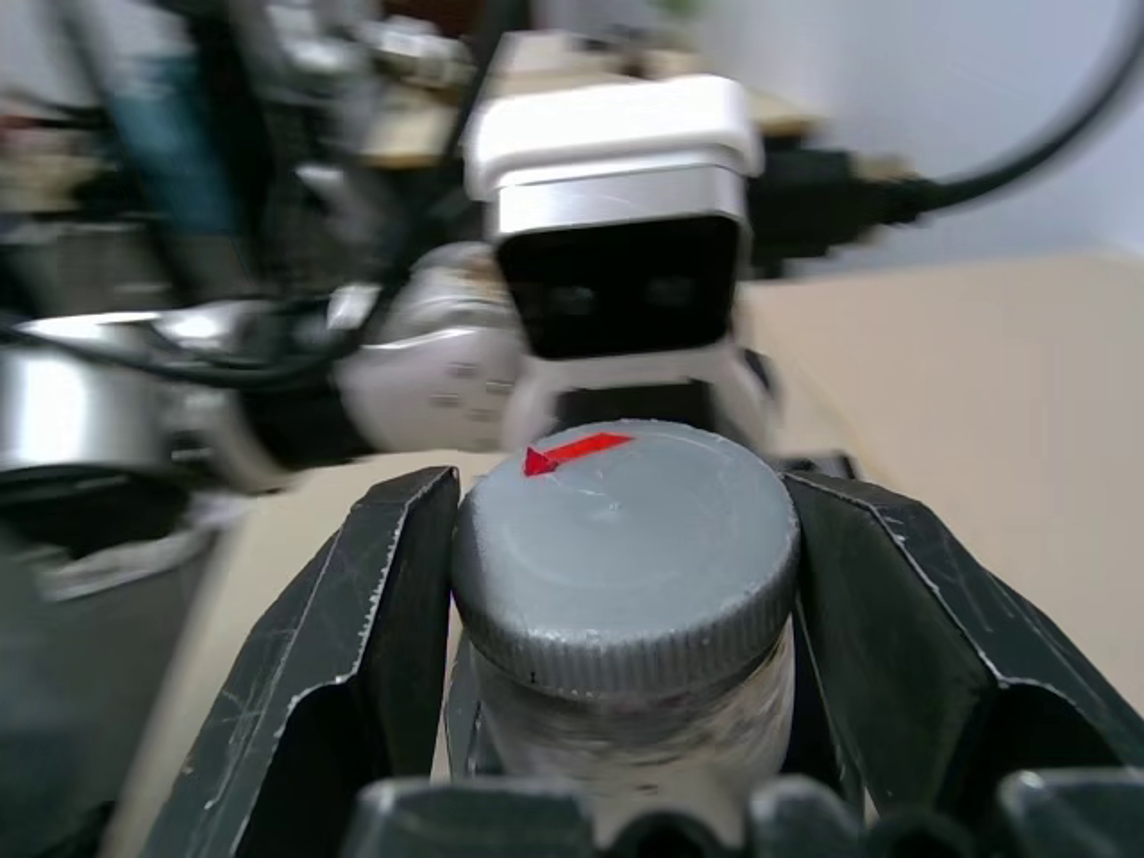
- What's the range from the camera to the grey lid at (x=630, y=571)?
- about 86 mm
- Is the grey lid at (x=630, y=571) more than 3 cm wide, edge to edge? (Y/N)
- Y
